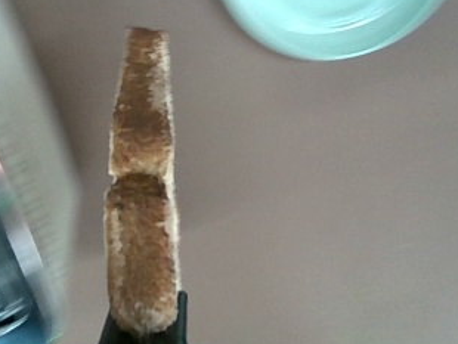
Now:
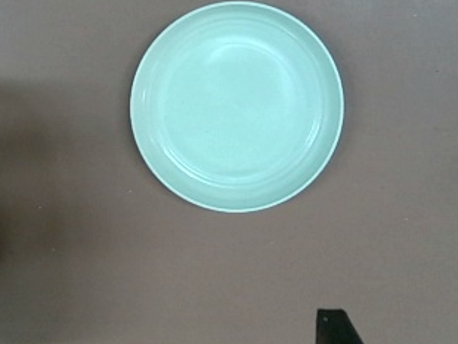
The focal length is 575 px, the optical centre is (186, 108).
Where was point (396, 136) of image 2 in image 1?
out of view
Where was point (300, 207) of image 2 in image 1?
[410, 38]
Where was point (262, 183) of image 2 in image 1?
[371, 19]
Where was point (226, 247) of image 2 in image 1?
[333, 97]
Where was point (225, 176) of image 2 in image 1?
[328, 18]
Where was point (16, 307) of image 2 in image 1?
hidden
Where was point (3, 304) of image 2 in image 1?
[95, 211]
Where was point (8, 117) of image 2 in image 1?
out of view
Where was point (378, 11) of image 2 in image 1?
out of view
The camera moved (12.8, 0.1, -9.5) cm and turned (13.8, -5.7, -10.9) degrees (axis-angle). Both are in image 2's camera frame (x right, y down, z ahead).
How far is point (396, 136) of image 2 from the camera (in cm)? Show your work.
In image 1: out of view, so can't triangulate
Depth ≈ 55.9 cm
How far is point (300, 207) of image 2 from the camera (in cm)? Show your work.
In image 1: (410, 38)
Lens distortion: small
Without the rotation = (410, 38) rotated by (-13.8, 5.7, 10.9) degrees = (477, 228)
Shift in x = 477 - 300 = 177 px
Pixels from centre = 477 - 186 = 291 px
Depth = (focal length × move right - pixels from centre × move ahead) / shift = (575 × 12.8 - 291 × (-9.5)) / 177 = (7360 - (-2764.5)) / 177 = 10124.5 / 177 = 57.2 cm
